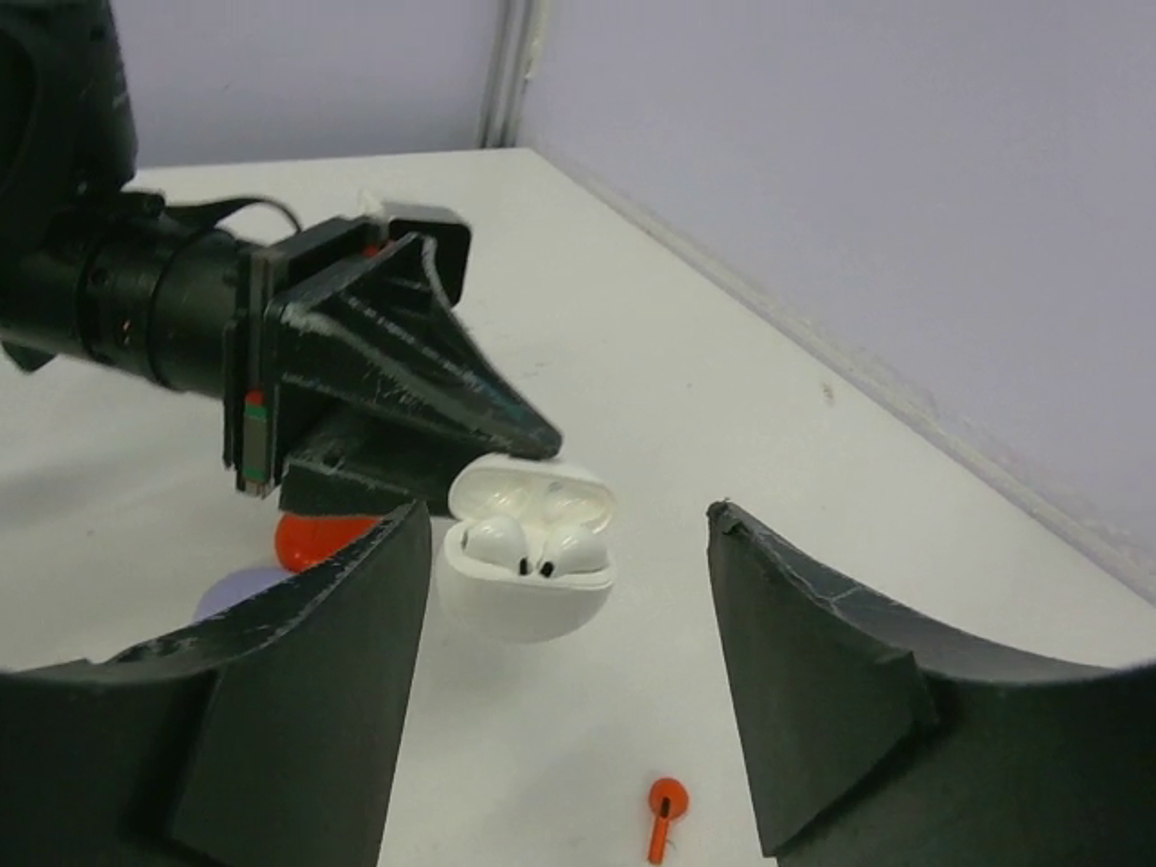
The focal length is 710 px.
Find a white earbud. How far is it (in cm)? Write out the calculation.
Position in the image: (495, 540)
Endpoints: (467, 529), (527, 550)
Size in the image = sqrt((527 - 467)^2 + (550 - 529)^2) = 64 px
True size: about 1.6 cm
Distance from the camera = focal length * true size / size in the image = 710 * 1.6 / 64 = 17.8 cm
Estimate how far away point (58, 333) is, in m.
0.221
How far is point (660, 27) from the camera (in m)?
0.616
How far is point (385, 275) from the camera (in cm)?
23.5
